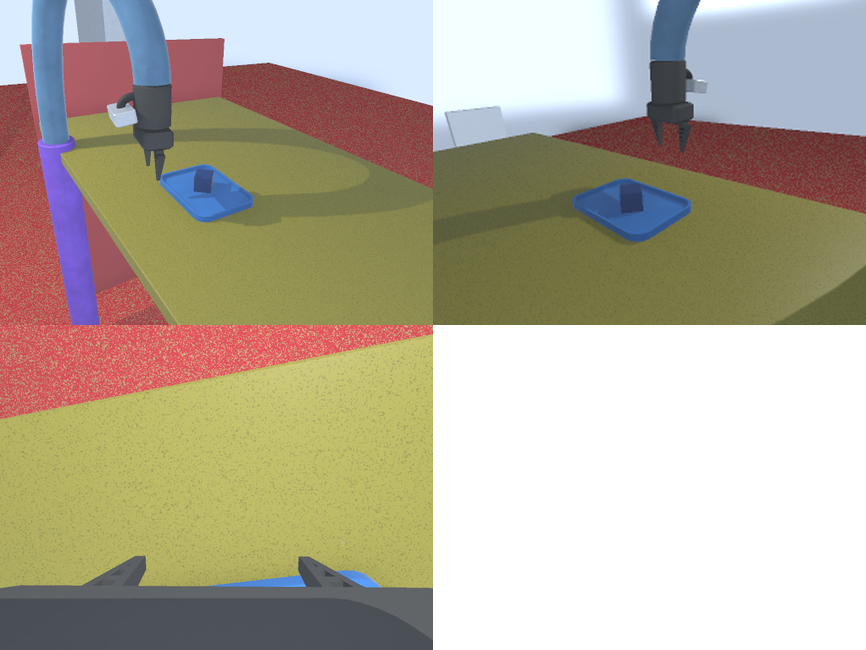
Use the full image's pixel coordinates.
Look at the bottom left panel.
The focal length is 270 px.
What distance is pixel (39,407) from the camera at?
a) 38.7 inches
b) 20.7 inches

a) 38.7 inches

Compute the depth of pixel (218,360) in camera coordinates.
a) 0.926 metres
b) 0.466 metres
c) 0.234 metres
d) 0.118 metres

a) 0.926 metres

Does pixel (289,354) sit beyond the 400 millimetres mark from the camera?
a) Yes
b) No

a) Yes

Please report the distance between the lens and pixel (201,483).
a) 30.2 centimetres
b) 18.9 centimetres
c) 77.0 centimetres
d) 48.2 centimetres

b) 18.9 centimetres

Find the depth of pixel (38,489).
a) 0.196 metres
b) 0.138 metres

a) 0.196 metres

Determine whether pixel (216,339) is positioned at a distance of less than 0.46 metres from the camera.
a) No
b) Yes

a) No

